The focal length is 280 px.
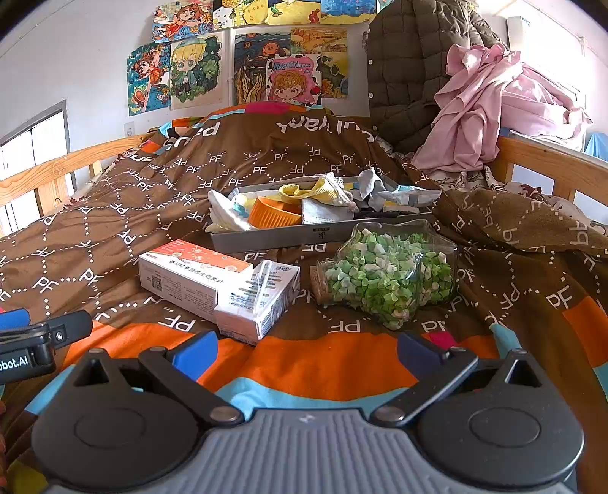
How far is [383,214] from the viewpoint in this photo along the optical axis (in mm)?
402

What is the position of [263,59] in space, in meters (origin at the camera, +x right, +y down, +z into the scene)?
(-0.199, -0.910, 1.006)

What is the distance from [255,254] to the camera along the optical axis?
407 mm

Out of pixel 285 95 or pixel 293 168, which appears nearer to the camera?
pixel 293 168

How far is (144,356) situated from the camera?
7.7 cm

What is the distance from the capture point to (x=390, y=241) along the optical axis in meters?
0.325

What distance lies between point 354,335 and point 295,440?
0.717 ft

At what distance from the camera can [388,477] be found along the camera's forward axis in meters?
0.038

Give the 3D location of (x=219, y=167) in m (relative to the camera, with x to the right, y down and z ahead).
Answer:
(-0.225, -0.243, 0.660)

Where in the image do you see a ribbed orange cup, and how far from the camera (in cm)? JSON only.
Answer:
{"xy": [271, 215], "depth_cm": 39.1}

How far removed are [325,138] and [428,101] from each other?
334 millimetres

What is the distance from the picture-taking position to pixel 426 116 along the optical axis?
2.317ft

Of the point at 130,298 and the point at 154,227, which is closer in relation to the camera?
the point at 130,298

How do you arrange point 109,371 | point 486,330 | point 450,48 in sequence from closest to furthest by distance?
point 109,371 < point 486,330 < point 450,48

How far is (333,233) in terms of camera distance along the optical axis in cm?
41.1

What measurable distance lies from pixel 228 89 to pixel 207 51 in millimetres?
239

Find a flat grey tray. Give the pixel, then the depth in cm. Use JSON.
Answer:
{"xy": [280, 235], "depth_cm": 40.7}

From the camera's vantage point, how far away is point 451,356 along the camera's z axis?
0.270ft

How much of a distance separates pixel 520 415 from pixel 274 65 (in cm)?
135.6
